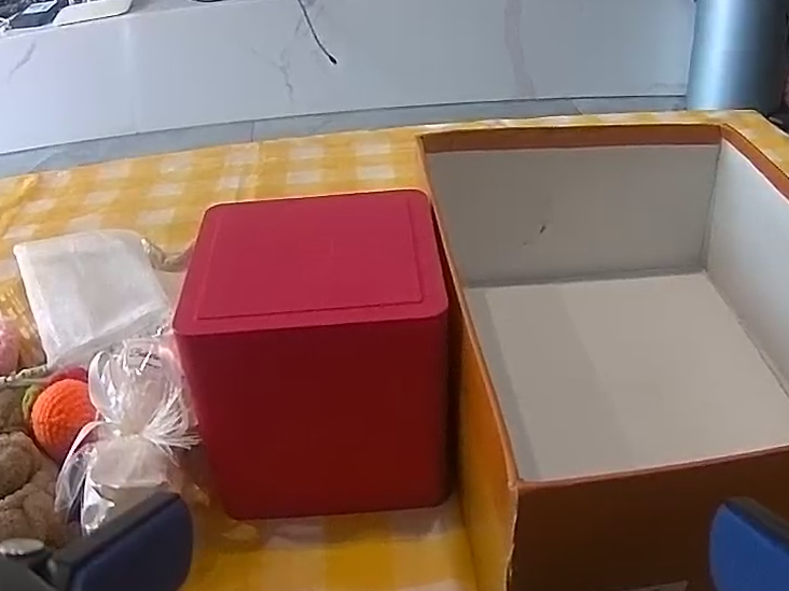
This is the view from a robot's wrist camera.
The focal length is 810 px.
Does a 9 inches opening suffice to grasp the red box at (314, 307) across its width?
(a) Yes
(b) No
a

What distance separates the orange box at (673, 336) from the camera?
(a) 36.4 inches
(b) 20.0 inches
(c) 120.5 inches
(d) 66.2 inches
b

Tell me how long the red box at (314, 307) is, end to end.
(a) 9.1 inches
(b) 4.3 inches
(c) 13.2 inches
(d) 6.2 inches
d

